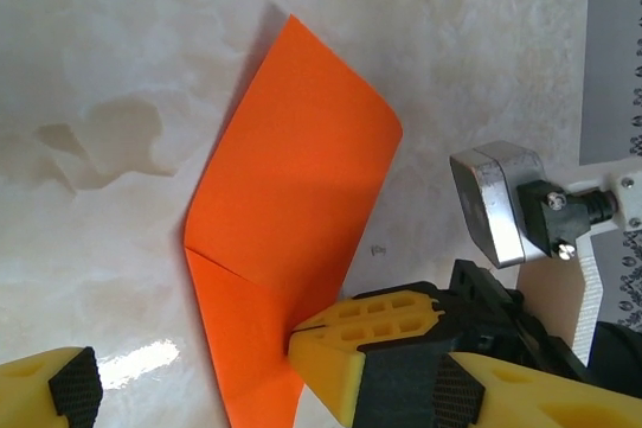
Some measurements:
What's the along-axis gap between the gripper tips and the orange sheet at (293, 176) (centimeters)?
Approximately 11.6 cm.
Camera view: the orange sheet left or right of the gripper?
Right.
